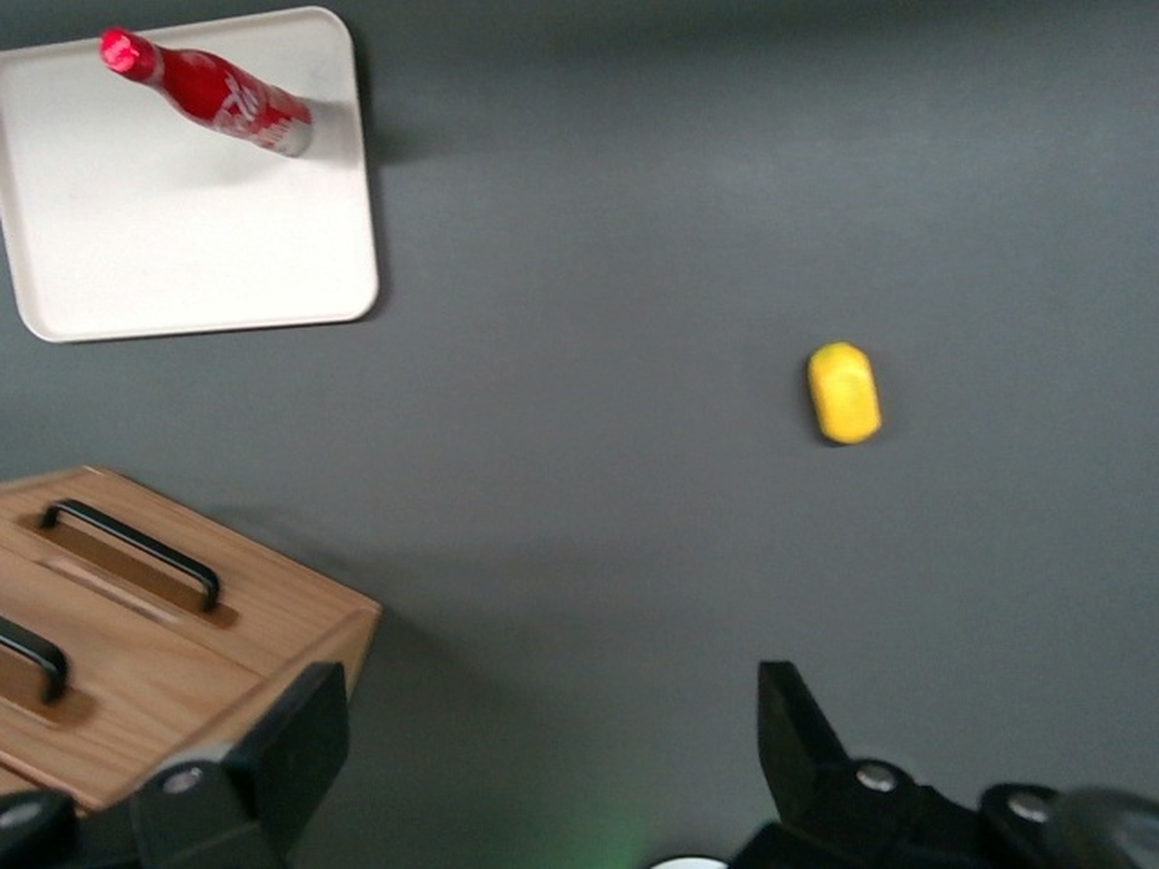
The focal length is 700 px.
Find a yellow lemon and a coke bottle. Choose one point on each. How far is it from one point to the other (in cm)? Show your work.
Yellow lemon: pixel (844, 395), depth ≈ 54.6 cm
Coke bottle: pixel (210, 91), depth ≈ 49.7 cm
Offset in the image plane ≈ 52.0 cm
Depth offset = 54.6 - 49.7 = 4.9 cm
Total distance = sqrt(offset in the image plane^2 + depth offset^2) = sqrt(52.0^2 + 4.9^2) = 52.2 cm
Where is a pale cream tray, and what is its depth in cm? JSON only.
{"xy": [163, 238], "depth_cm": 65.5}
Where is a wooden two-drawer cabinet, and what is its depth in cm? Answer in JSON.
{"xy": [163, 634], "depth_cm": 51.8}
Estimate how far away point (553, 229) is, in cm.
60.3
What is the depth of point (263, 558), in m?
0.67
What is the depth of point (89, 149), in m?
0.65
